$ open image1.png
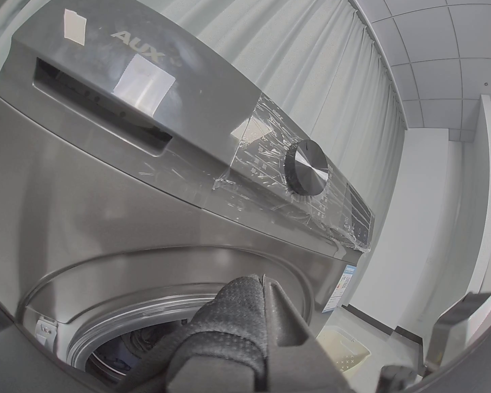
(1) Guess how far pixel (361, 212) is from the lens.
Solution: 288 mm.
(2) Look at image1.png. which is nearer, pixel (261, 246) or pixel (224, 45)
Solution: Pixel (261, 246).
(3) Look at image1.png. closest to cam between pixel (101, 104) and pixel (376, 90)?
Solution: Pixel (101, 104).
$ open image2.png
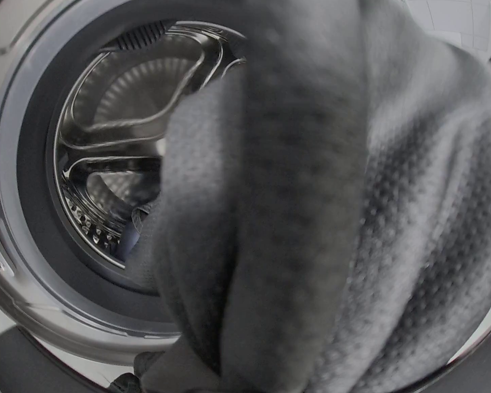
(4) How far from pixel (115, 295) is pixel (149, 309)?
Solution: 37 mm.
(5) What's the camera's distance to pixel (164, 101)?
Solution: 292 mm.
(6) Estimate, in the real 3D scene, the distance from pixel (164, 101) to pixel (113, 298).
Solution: 320 mm.
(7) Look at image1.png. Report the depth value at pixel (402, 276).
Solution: 1542 mm.
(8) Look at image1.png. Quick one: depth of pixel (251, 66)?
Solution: 683 mm.
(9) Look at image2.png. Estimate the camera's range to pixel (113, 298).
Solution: 132 mm.
